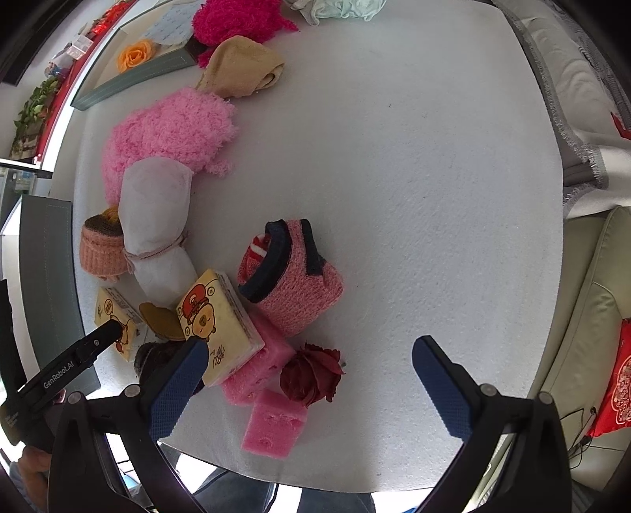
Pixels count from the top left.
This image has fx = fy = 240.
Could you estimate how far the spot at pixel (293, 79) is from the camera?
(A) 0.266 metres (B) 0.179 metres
B
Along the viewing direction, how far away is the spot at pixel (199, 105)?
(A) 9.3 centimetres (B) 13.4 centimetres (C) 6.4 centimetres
B
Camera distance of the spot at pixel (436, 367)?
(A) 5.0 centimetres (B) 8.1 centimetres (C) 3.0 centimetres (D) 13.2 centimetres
B
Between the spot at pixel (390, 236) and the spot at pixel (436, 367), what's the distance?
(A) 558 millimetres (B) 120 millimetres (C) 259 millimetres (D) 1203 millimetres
B
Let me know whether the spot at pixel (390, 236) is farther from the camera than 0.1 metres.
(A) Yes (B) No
A
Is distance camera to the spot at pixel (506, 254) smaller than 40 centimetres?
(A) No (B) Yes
B
